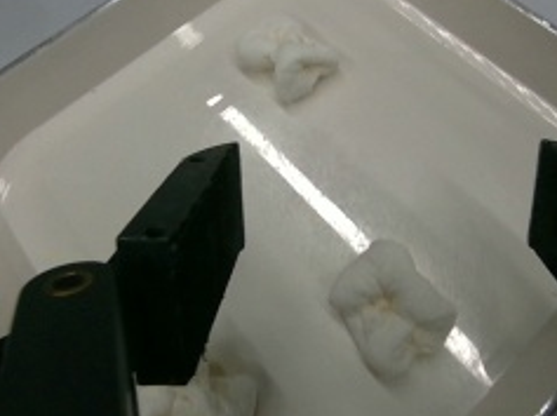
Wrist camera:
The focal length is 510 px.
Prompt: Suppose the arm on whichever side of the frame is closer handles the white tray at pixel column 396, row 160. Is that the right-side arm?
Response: yes

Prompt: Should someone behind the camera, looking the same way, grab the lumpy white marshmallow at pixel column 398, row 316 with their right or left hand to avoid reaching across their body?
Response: right

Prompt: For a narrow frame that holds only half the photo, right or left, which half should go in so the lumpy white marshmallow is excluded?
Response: left

